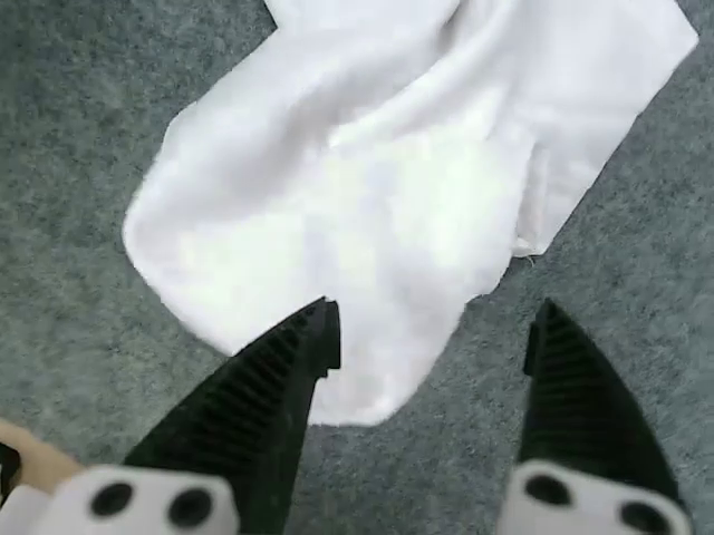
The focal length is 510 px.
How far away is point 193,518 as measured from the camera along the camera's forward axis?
7.3 cm

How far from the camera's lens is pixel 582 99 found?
226 mm

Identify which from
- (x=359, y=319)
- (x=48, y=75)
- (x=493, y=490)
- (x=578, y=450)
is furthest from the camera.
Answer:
(x=493, y=490)

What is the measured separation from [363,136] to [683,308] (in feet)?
0.641

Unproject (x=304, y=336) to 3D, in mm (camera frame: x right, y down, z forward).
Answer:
(-11, 18, 118)

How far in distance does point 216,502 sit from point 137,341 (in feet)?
0.521

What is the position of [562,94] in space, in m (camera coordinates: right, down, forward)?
(0.093, -0.073, 0.224)

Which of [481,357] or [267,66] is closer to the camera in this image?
[267,66]

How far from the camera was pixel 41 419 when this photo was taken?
0.707 feet

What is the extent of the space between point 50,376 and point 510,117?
0.224 m

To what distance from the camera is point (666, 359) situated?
27.4 cm

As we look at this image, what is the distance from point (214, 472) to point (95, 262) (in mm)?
151

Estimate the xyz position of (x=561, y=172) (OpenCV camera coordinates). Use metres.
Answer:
(0.096, -0.040, 0.232)

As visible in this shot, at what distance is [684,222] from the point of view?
0.837ft

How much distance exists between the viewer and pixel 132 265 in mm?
207

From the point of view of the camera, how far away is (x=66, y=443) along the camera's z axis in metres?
0.220

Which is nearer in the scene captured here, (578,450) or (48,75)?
(578,450)

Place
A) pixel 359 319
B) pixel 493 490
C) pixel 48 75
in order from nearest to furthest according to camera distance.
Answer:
pixel 48 75 → pixel 359 319 → pixel 493 490

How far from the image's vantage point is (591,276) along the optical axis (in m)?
0.250

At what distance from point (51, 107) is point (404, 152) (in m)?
0.137

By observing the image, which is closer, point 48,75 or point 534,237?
point 48,75

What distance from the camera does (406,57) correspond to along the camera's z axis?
0.674 ft
